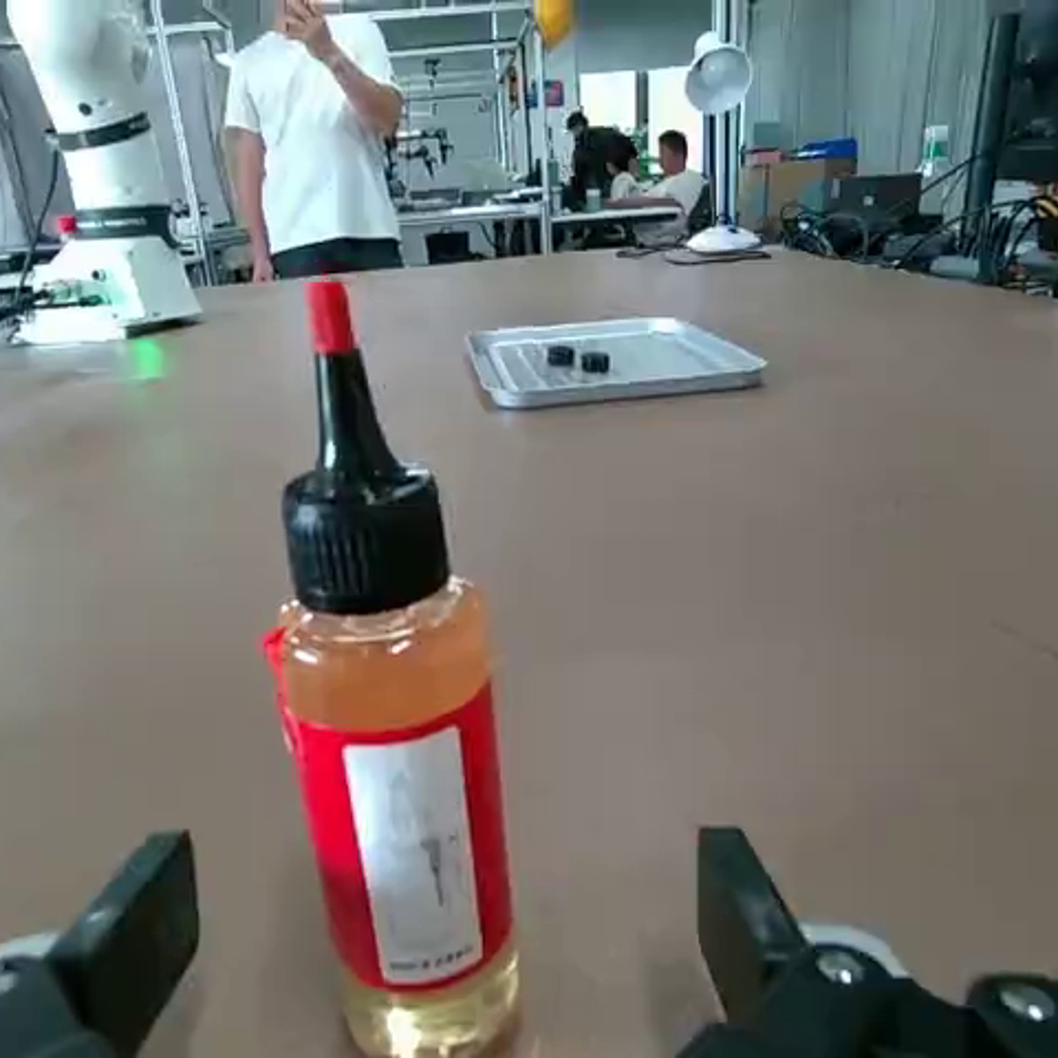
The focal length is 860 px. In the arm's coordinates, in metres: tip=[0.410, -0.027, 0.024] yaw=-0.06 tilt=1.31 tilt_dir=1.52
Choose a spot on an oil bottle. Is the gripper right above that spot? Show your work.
Oil bottle: pixel (395, 816)
Going straight down, the gripper lands at: (469, 954)
Gap right in the image ≈ -0.006 m
Gap up in the image ≈ -0.022 m (as if seen from straight overhead; perspective puts the point's pixel above the landing spot)
Image right, in the arm's axes = (cos(yaw), sin(yaw)) = (cos(-0.06), sin(-0.06)) = (0.998, -0.060)
Image up, in the arm's axes = (-sin(yaw), cos(yaw)) = (0.060, 0.998)
Move = gap right * image right + gap up * image up = -0.006 * (0.998, -0.060) + (-0.022) * (0.060, 0.998) = (-0.007, -0.022) m
Goal = tip + move = (0.410, -0.027) + (-0.007, -0.022) = (0.403, -0.049) m
Distance to move = sqrt((-0.007)^2 + (-0.022)^2) = 0.023 m
Lined up (within 0.02 m)? 0.023 >= 0.02, so no
